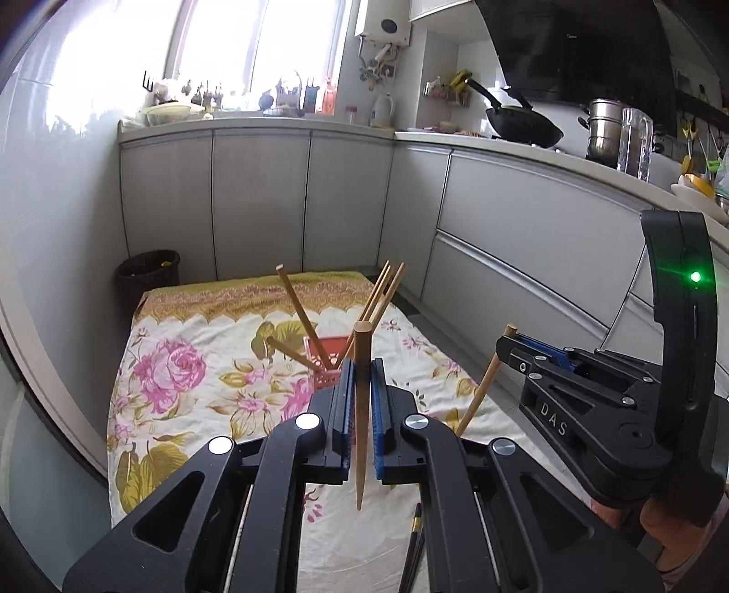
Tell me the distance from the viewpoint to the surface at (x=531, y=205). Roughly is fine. 678 millimetres
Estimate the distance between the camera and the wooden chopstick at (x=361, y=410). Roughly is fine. 130 millimetres
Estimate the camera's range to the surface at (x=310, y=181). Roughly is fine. 1123 millimetres
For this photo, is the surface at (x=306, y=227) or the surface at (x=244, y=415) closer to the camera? the surface at (x=244, y=415)
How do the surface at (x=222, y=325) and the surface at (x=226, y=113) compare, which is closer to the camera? the surface at (x=222, y=325)
